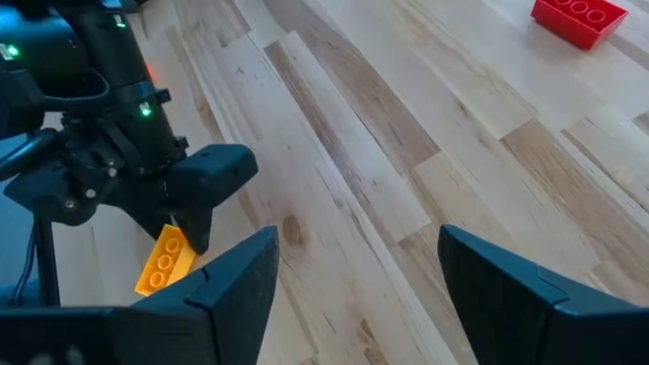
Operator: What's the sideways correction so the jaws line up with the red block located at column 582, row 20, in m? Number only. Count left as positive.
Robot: -0.208
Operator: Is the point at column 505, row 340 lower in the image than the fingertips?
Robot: yes
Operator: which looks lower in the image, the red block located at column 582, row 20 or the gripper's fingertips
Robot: the gripper's fingertips
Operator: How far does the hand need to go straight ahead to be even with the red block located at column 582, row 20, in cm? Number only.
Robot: 22.0
